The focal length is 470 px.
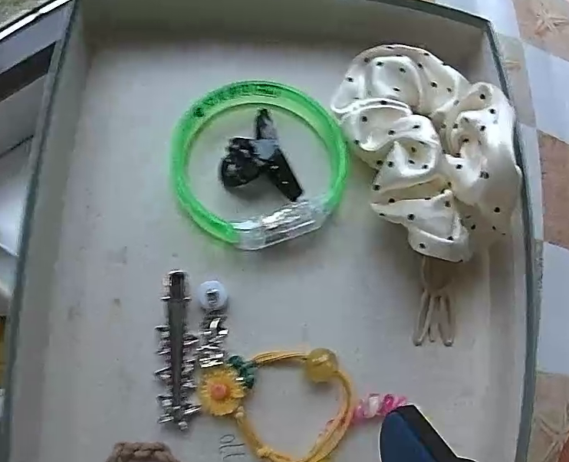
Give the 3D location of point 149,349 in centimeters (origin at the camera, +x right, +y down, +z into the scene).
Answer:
(-5.6, 5.0, 18.7)

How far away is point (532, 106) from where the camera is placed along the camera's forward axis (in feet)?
0.830

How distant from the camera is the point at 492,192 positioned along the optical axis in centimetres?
17.3

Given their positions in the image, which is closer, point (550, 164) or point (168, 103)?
point (168, 103)

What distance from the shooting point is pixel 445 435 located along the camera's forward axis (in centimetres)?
19.4

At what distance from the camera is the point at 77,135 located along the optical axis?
0.680ft

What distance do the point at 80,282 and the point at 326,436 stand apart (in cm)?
12.4

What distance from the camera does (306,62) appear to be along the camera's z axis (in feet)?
0.757

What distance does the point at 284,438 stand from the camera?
0.604 feet

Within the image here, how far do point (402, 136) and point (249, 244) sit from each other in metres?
0.079

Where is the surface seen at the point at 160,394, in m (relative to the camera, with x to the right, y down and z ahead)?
(-0.050, 0.068, 0.183)

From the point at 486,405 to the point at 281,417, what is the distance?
0.100 metres

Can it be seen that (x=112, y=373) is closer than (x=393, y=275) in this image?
Yes

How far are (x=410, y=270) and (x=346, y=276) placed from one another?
0.102 ft

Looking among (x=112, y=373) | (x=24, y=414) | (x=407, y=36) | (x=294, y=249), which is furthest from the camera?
(x=407, y=36)

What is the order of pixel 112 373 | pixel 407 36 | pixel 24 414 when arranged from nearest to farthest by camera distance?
1. pixel 24 414
2. pixel 112 373
3. pixel 407 36

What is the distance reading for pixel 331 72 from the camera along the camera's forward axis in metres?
0.231

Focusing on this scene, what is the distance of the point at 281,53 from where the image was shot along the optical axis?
9.06 inches

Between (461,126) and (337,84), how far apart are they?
0.068 meters

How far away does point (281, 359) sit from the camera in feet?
0.630

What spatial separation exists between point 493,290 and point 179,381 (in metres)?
0.152

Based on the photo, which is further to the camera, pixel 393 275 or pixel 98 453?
pixel 393 275

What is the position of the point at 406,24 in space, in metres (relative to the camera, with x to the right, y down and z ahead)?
(0.068, -0.107, 0.226)
